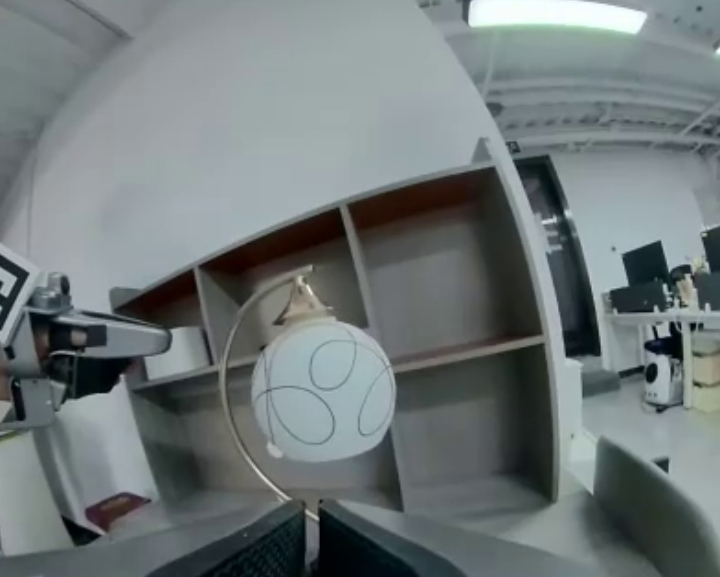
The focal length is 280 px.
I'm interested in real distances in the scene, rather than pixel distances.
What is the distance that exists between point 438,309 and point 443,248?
12.0 centimetres

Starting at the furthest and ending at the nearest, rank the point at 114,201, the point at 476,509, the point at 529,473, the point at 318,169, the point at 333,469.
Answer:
the point at 114,201 > the point at 318,169 > the point at 333,469 > the point at 529,473 > the point at 476,509

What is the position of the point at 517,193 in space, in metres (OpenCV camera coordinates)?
(0.321, -0.203, 0.557)

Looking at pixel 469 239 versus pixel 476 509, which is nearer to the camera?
pixel 476 509

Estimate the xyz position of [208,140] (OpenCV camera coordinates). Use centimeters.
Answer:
(-41.4, -44.8, 72.1)

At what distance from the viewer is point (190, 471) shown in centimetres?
57.5

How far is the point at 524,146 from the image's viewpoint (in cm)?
294.8

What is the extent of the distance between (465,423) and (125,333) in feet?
1.910

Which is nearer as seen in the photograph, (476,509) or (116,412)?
(476,509)

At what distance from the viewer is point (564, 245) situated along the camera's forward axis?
9.721 feet

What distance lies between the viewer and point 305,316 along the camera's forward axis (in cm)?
24.3

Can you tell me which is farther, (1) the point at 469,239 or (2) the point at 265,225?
(2) the point at 265,225

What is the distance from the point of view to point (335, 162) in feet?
2.094

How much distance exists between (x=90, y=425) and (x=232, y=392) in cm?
77.0

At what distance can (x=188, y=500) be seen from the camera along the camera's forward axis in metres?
0.504

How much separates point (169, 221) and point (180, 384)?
47.3cm

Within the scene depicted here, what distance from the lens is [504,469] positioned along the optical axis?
47.9cm

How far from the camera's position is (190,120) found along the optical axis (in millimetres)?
750

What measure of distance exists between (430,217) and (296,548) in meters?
0.582

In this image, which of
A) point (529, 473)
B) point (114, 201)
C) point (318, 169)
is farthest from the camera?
point (114, 201)

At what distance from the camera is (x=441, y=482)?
1.608 ft

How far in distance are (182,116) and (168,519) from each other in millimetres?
1174

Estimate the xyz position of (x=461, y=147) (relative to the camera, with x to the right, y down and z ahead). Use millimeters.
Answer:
(221, -308, 595)
